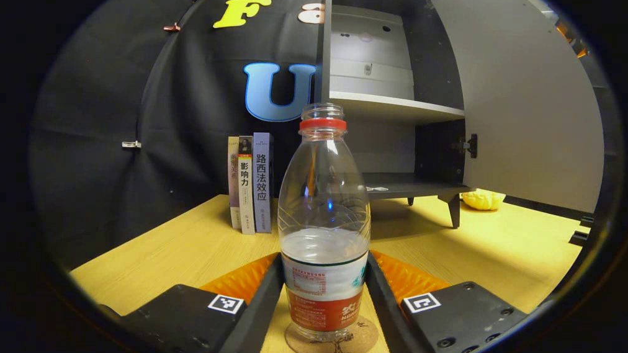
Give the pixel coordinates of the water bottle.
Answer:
(324, 225)

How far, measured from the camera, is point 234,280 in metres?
0.101

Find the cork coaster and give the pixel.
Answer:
(331, 347)

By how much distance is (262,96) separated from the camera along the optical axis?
28.83 inches

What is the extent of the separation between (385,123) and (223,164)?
648 mm

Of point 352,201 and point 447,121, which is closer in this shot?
point 352,201

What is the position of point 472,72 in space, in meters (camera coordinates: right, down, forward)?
(0.378, -0.269, 0.294)

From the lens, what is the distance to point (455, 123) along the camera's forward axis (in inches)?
15.89

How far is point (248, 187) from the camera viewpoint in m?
0.423

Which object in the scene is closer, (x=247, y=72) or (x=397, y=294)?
(x=397, y=294)

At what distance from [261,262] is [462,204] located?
80.4cm

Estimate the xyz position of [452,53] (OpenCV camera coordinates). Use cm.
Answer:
(38.2, -37.6, 34.4)

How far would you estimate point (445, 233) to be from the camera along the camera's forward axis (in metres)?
0.416

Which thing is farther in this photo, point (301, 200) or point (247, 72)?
point (247, 72)

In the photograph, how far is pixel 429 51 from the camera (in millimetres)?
447

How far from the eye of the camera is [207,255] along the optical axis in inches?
12.66

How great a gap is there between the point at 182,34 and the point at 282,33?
55.4cm

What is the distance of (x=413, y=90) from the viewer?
60.5 cm

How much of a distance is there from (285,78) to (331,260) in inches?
32.56
